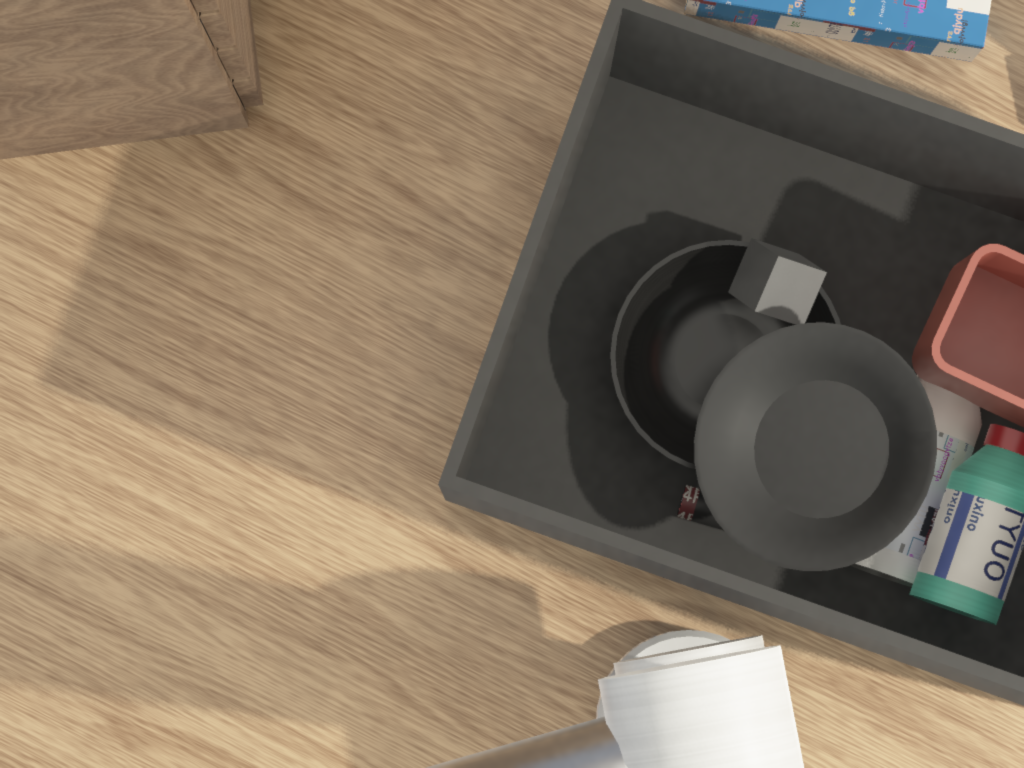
camera-to-bottle at x=977, y=531 distance (feet) ... 6.0
pixel x=844, y=55 depth from viewpoint (feet) ... 6.4
distance camera to the block at x=777, y=282 (feet) ... 6.1
spatial distance pixel x=820, y=318 to the plate at x=815, y=446 (feet) ... 0.3
estimated depth of the plate at x=815, y=446 (feet) ... 6.0
camera depth of pixel x=820, y=318 (feet) ... 6.3
pixel x=353, y=89 distance from lens (feet) ... 6.4
est. distance the block at x=777, y=282 to the bottle at x=977, y=531 (feet) ... 0.6
